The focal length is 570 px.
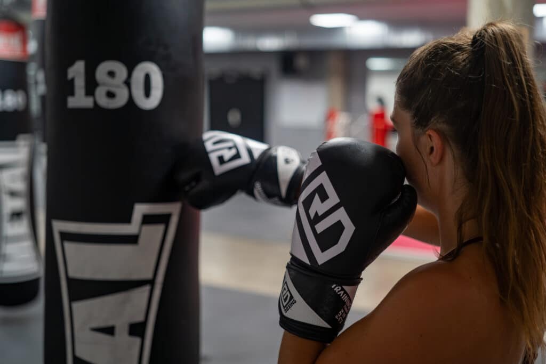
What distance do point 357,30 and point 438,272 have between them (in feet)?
21.4

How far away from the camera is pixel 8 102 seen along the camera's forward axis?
3.09m

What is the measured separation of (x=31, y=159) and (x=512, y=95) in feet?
9.70

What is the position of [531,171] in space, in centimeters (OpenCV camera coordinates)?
(39, -2, 86)

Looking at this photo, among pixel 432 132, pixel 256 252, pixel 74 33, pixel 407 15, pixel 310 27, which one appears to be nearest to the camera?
pixel 432 132

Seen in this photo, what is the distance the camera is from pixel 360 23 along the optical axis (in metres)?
6.61

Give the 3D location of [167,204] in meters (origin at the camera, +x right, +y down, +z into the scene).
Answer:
(-0.25, 0.05, 1.33)

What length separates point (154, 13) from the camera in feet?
4.17

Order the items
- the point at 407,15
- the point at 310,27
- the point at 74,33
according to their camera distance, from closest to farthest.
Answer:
the point at 74,33
the point at 407,15
the point at 310,27

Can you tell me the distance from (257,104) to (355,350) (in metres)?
8.83

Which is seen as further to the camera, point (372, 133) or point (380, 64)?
point (380, 64)

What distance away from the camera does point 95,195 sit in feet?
4.18

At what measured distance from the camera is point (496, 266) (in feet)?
2.75

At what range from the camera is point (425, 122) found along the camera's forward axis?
86cm

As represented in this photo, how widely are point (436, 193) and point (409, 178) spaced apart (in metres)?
0.06

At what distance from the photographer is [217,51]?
31.3 feet

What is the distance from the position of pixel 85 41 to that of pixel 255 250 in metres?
3.38

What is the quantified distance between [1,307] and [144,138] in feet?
7.89

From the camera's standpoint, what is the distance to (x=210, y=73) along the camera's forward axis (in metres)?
9.92

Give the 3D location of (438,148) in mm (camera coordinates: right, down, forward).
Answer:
(246, -50, 849)

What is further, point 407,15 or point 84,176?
point 407,15

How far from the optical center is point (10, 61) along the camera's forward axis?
309cm

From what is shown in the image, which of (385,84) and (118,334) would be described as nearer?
(118,334)
